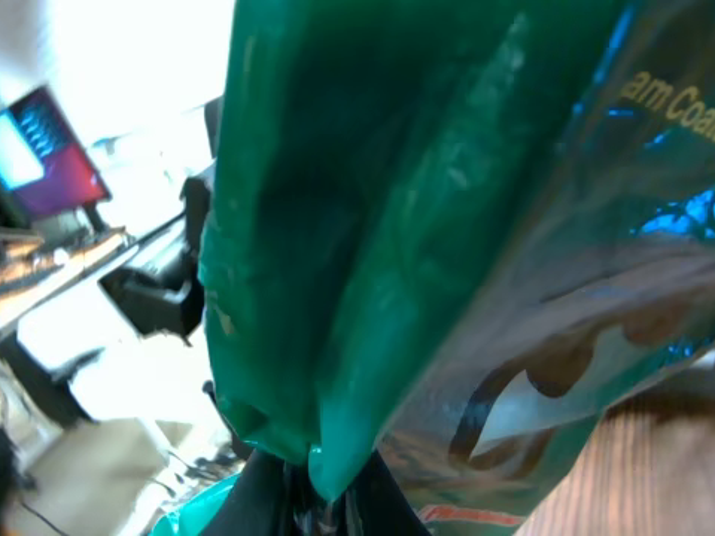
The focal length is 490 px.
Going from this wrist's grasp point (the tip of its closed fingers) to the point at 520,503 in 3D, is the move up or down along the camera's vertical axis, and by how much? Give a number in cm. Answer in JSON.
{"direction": "down", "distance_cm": 3.3}

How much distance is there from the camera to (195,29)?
264.8cm

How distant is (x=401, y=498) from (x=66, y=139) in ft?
5.344

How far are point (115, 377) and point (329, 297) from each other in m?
0.416

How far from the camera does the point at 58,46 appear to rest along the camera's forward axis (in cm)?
230.2

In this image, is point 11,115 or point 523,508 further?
point 11,115

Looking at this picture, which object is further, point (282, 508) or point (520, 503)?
point (520, 503)

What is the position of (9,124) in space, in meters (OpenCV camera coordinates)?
(-1.098, -0.454, 1.428)

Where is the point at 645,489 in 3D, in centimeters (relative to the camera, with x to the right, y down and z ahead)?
(20.6, 15.9, 36.2)

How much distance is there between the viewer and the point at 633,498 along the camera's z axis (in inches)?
14.14

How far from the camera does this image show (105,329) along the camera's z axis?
0.371 m

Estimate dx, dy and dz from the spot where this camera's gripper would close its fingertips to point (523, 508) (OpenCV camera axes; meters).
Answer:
(0.056, 0.035, 0.049)

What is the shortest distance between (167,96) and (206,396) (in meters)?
3.002

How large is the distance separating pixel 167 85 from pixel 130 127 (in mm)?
374

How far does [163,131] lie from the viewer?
305.2 cm

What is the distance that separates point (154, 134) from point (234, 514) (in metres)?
3.322

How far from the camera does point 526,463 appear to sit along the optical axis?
0.135 m

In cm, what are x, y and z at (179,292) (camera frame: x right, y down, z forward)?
(-11.9, 1.6, 31.4)

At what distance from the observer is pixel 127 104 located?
2890mm

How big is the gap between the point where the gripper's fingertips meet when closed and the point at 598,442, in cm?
38.4

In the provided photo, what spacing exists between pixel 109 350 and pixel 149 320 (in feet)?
0.329

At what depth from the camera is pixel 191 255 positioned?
0.319m

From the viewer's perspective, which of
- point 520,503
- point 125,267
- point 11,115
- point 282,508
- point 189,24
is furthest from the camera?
point 189,24

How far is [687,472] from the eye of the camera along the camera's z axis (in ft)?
1.195

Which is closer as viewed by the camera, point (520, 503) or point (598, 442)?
point (520, 503)

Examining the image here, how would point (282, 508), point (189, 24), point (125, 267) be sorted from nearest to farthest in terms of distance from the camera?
point (282, 508) → point (125, 267) → point (189, 24)

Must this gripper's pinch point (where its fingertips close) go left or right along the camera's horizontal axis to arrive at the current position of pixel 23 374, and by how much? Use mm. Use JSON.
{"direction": "left", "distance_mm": 314}
